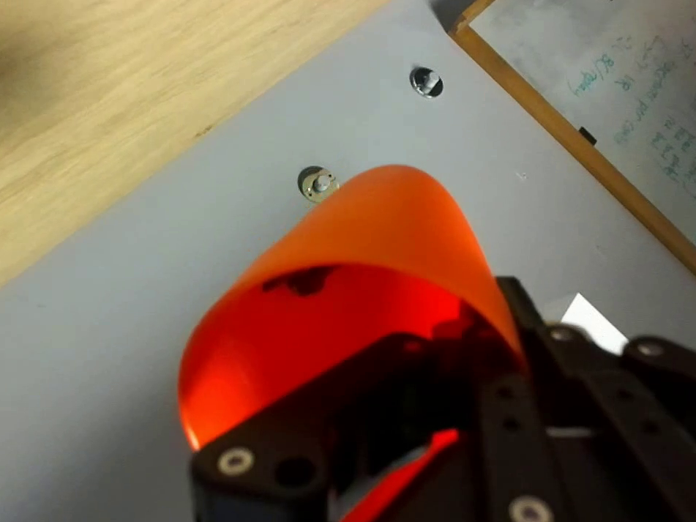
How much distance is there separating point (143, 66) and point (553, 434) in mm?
381

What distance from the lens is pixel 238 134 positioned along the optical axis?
690 mm

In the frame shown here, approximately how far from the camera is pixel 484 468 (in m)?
0.076

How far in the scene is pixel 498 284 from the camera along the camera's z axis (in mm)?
156

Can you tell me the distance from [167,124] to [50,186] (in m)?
0.116

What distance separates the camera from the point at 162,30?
14.62 inches

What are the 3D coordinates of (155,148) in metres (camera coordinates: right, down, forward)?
(-0.177, -0.103, 0.509)

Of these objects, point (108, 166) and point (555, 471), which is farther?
point (108, 166)

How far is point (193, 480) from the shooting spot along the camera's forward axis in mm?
82

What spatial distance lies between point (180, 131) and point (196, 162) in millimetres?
147

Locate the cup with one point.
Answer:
(387, 223)

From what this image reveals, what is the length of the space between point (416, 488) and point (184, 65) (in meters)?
0.420

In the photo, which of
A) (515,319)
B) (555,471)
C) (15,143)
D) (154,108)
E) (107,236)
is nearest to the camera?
(555,471)

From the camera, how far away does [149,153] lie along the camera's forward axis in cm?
50.5

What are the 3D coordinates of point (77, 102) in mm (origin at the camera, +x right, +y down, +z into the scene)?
(-173, -102, 359)

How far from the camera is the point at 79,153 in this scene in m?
0.408

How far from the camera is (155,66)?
399 millimetres

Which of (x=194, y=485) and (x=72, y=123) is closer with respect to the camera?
(x=194, y=485)
